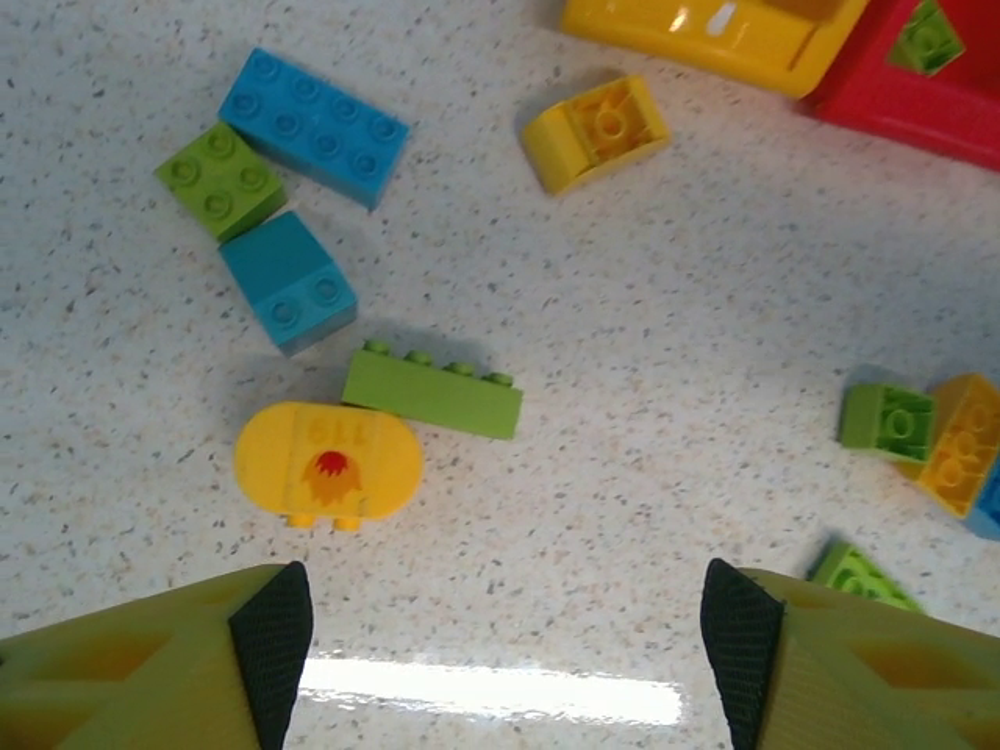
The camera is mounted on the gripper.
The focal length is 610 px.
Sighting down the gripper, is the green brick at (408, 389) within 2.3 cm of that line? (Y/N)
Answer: N
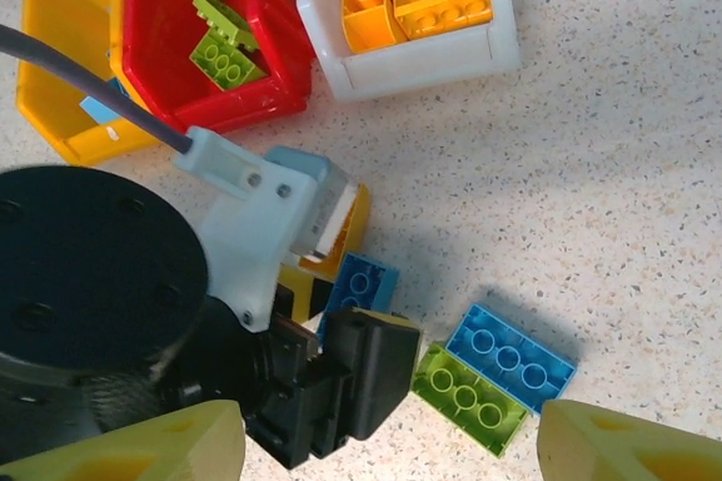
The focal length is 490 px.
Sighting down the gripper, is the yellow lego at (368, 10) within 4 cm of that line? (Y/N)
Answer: N
